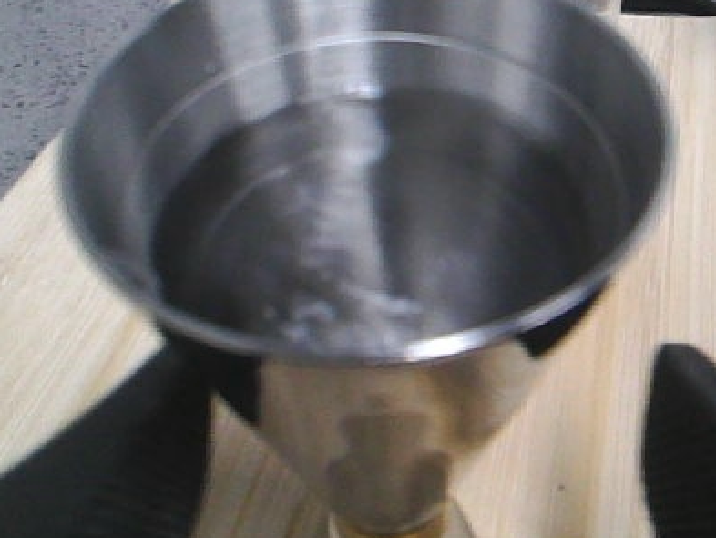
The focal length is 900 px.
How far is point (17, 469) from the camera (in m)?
0.080
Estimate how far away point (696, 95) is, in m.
0.254
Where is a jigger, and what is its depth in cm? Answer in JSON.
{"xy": [367, 172], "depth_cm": 10.6}
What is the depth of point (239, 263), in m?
0.098
